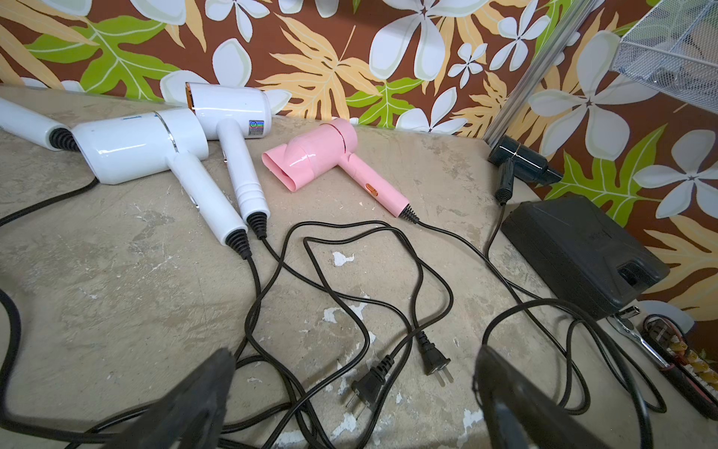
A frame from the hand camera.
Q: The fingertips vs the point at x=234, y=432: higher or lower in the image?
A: higher
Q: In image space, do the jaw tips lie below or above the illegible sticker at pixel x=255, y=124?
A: below
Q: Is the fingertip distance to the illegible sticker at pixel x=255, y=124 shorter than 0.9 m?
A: yep
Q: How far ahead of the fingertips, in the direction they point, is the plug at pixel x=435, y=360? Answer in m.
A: about 0.114 m
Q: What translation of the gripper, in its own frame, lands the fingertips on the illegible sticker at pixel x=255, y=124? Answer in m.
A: left by 0.161 m, up by 0.036 m and forward by 0.360 m
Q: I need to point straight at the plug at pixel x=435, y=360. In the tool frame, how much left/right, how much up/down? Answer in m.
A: right by 0.084 m and down by 0.158 m
